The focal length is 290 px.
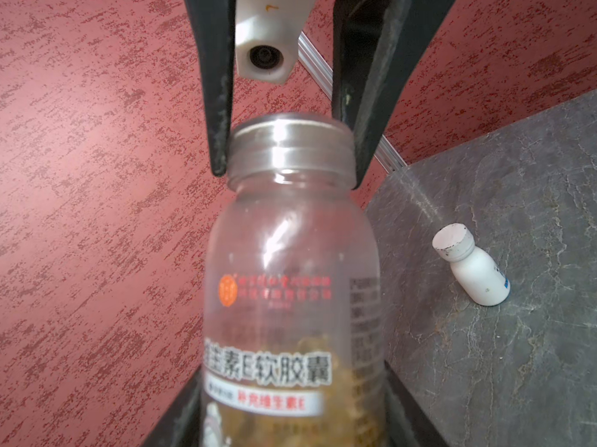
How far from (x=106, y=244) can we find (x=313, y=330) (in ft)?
1.604

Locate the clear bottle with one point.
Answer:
(292, 268)

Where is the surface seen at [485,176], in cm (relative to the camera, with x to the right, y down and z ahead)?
(26.7, -6.4, 41.9)

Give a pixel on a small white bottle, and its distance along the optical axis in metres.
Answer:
[474,268], 0.261 metres

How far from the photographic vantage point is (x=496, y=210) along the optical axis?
0.356 metres

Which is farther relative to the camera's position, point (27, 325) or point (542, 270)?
point (27, 325)

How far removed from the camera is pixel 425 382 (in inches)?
10.70

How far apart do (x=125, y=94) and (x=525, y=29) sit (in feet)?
2.095

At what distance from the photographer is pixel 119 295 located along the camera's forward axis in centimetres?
45.0

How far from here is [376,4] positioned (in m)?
0.099

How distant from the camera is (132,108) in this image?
19.25 inches

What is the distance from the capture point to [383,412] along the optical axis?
3.05 inches

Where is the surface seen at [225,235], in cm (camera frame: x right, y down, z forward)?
(-1.9, 0.3, 7.6)

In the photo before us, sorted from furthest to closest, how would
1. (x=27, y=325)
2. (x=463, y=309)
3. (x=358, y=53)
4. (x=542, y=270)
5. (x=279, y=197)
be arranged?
(x=27, y=325) > (x=463, y=309) > (x=542, y=270) > (x=358, y=53) > (x=279, y=197)

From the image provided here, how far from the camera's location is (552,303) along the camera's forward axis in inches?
9.44

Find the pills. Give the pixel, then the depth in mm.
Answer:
(311,442), 61 mm

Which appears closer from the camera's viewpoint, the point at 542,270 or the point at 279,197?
the point at 279,197

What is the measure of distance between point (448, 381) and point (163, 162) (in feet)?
1.628

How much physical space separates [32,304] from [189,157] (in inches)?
11.98

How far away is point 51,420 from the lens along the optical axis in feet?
1.312
